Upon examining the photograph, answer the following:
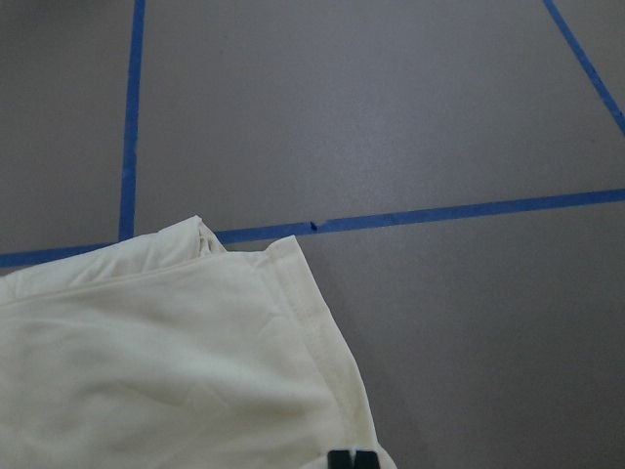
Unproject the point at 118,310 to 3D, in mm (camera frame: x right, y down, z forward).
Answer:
(-114, 45, 264)

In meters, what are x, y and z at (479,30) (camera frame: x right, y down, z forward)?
(0.155, -0.189, 0.422)

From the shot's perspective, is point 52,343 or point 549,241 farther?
point 549,241

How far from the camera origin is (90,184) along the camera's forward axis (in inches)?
12.77

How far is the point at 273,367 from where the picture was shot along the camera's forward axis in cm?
25.0

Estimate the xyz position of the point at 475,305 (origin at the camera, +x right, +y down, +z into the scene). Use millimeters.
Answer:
(103, 46, 289)

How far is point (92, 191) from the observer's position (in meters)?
0.322

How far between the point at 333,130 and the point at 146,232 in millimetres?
160

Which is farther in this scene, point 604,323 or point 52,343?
point 604,323

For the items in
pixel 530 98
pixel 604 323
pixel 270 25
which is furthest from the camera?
pixel 270 25

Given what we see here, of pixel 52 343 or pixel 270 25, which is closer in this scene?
pixel 52 343

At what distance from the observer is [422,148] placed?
1.148ft

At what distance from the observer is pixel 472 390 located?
26.3cm

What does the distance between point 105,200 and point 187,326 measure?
0.120 metres

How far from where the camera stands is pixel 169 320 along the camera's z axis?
0.866 ft

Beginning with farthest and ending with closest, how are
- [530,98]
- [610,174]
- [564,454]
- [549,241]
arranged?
[530,98]
[610,174]
[549,241]
[564,454]

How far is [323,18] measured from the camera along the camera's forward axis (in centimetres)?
42.4

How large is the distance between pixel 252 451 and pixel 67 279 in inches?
5.80

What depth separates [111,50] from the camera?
0.394 meters

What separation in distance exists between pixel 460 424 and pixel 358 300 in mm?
91

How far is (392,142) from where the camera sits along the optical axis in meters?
0.352

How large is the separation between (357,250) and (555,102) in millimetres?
224

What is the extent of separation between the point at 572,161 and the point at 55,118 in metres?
0.404
